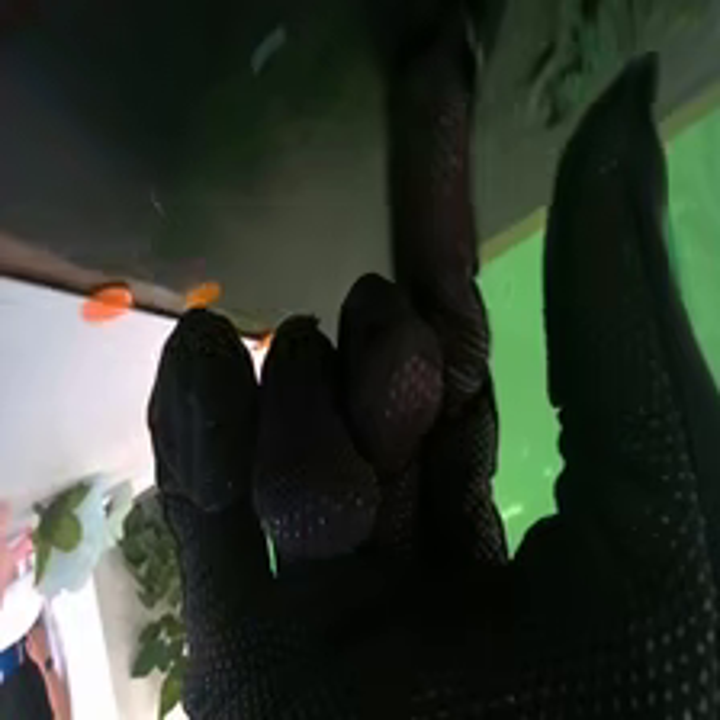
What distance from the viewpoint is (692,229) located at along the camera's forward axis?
40.74 inches

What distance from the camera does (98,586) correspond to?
8.553 feet

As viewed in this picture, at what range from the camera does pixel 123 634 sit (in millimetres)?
2702

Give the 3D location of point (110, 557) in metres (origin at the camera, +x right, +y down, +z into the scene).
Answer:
(-1.902, 0.849, 2.711)

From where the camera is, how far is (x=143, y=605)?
111.41 inches

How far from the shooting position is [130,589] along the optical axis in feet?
9.15

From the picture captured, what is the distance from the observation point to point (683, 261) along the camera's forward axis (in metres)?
1.04

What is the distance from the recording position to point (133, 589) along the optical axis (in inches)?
110.44

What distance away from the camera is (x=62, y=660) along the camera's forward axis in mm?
2375

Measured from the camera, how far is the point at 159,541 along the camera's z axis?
108.67 inches
